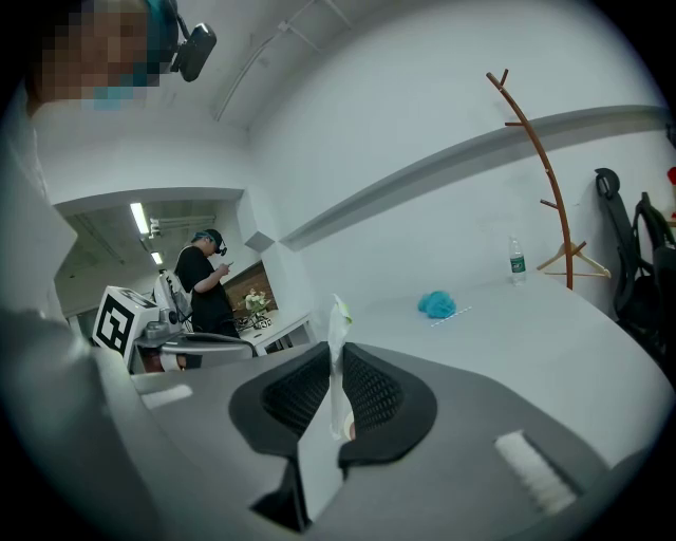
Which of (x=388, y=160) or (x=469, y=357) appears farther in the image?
(x=388, y=160)

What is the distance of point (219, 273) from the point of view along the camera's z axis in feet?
3.511

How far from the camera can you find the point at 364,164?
0.896 meters

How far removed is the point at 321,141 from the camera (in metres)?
1.030

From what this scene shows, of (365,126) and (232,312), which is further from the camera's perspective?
(232,312)

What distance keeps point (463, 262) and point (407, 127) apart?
2.792 feet

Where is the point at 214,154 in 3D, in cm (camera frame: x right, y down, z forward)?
(-128.1, -116.1, 119.6)

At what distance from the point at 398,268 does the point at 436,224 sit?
1.226 feet

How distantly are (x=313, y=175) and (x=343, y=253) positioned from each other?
65.9cm

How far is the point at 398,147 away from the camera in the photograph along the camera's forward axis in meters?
0.760

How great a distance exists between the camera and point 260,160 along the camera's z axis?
1.482m

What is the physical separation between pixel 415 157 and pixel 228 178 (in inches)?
66.09

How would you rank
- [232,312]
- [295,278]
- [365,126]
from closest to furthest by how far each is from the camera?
[365,126]
[232,312]
[295,278]

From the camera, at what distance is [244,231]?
1.561 meters

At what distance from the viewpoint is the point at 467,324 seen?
44.6 centimetres

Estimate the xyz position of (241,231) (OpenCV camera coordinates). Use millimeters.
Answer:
(-1093, -394, 1606)

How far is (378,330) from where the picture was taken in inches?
26.68
